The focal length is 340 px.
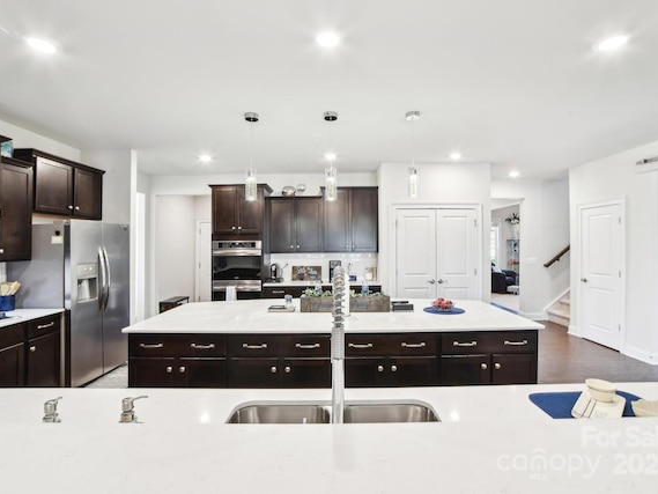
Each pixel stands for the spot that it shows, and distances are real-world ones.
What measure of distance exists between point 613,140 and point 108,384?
20.6ft

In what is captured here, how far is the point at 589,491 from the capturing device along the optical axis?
0.59 m

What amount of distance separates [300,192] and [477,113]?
3.09 metres

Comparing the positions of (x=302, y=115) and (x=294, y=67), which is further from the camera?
(x=302, y=115)

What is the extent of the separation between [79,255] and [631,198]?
6.52 m

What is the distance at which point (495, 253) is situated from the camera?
11732 millimetres

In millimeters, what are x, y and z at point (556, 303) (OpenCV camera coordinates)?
(4310, 1074, 6342)

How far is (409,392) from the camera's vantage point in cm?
127

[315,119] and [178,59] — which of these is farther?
[315,119]

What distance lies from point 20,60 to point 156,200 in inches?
155

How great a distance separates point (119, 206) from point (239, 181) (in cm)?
206

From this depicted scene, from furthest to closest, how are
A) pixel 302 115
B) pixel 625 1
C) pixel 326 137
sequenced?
pixel 326 137 → pixel 302 115 → pixel 625 1

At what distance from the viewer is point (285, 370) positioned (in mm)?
2375

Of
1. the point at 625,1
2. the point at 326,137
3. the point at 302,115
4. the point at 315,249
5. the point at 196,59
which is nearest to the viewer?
the point at 625,1

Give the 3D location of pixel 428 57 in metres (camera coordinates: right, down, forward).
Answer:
(0.66, -1.25, 2.22)

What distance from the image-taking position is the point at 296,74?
2.44m

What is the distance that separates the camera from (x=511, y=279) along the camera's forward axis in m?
10.0

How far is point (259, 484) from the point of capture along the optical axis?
600 millimetres

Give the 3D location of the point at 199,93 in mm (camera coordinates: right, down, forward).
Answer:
(-1051, -1249, 2745)

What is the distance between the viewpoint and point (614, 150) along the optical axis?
14.4 ft

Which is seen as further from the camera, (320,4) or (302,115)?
(302,115)

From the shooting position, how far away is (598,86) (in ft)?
8.54

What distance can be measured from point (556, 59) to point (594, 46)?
0.66 feet
